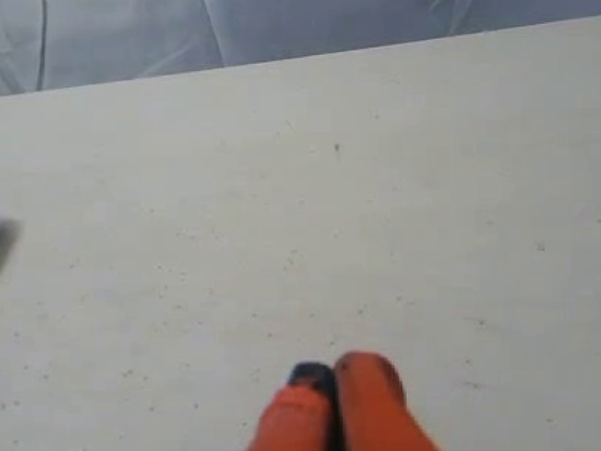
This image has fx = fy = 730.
Please report how much more distance separates the camera from the surface at (126, 146) than from the surface at (392, 165). -> 10.4 cm
Please report the distance between the lens and the surface at (177, 270). -> 44.3 cm
Please report how much more distance separates the camera from the surface at (273, 113) than from the surface at (500, 171). -> 13.0 cm
Tell me the distance from the camera to the surface at (585, 106). -> 50.2 cm
quick q: the surface at (143, 166) under 100 cm from the cam? Answer yes or no. -> yes
